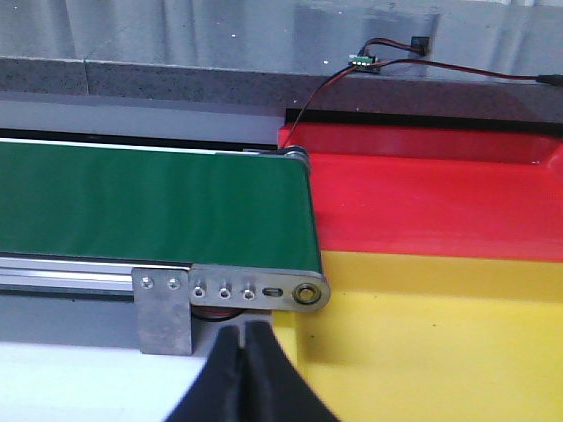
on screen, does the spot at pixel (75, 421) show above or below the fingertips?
Below.
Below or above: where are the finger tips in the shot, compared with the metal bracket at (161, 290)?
Below.
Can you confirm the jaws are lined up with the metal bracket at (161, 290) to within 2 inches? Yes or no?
No
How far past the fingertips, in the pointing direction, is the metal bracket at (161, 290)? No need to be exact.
Approx. 6 inches.
